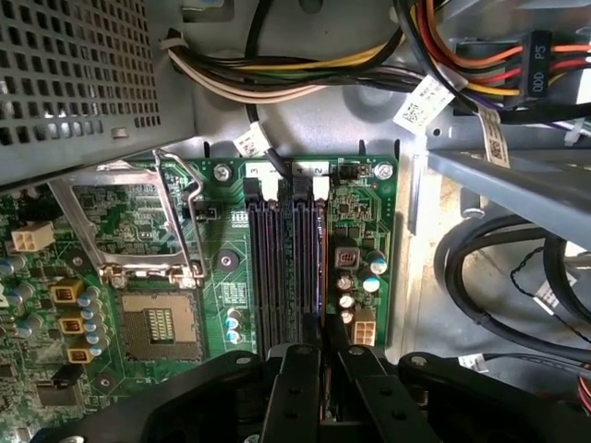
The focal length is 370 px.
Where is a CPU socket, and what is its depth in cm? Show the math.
Position in the image: (158, 327)
Edge pixels: (123, 326), (199, 326)
Span in pixels = 199 − 123 = 76 px
True span ≈ 4.0 cm
Depth = focal length × true span / span in pixels = 370 × 4.0 / 76 = 19.5 cm
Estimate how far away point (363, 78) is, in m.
0.149
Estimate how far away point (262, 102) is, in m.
0.154
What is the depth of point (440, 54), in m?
0.115
